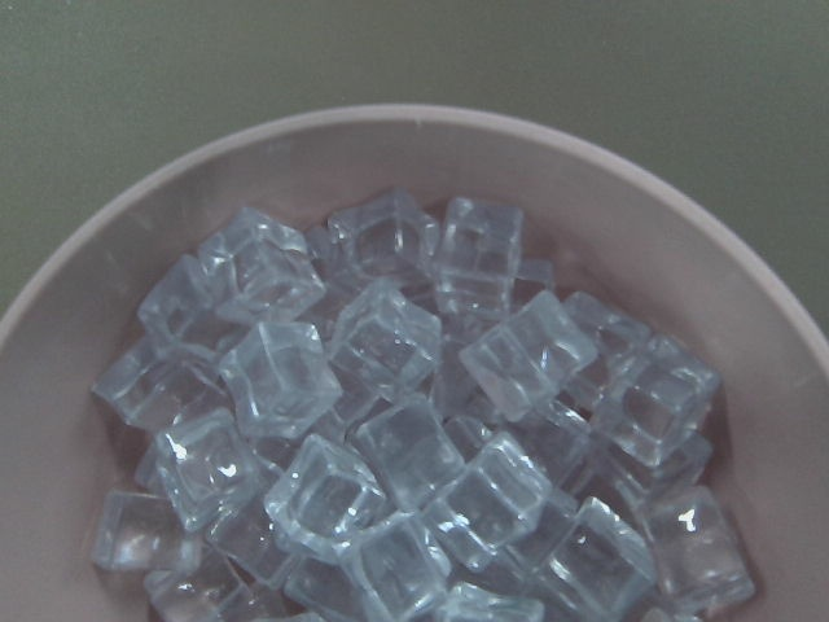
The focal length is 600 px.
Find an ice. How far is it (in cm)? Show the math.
Position in the image: (277, 375)
Edge pixels: (261, 322), (299, 434)
Span in the image = √((299 - 261)² + (434 - 322)²) = 118 px
Physical span ≈ 3.1 cm
Distance = focal length × physical span / span in the image = 600 × 3.1 / 118 = 15.8 cm
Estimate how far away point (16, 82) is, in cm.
24.1
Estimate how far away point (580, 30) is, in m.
0.220
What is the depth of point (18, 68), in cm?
24.1
